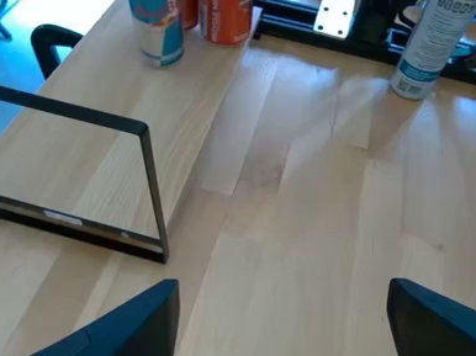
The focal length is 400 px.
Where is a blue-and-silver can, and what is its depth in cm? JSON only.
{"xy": [160, 28], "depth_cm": 43.7}
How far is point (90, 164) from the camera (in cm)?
38.8
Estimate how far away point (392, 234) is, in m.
0.429
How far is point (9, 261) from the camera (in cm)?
37.4
